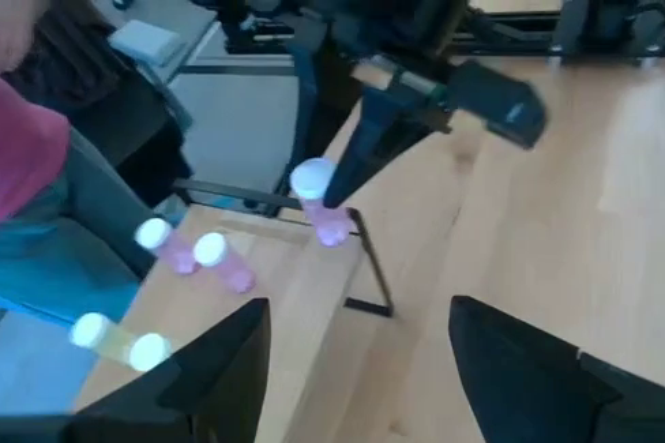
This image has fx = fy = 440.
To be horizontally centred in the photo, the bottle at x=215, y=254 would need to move right.
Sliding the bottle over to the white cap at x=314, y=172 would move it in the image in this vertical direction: up.
